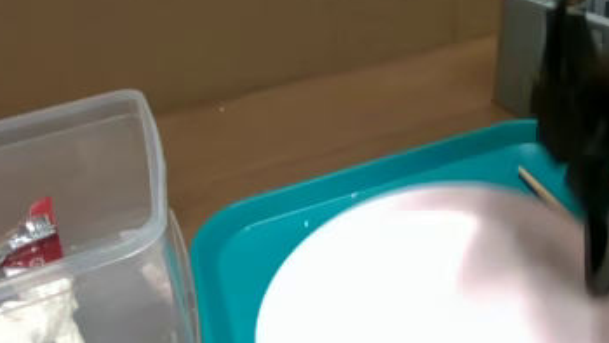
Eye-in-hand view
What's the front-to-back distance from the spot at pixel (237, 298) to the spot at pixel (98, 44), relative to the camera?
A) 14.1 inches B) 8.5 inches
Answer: B
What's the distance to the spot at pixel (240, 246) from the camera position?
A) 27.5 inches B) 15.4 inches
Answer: B
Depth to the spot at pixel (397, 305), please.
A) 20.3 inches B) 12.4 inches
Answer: B
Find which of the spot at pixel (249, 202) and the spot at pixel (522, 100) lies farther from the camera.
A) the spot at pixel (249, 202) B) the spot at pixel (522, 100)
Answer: B
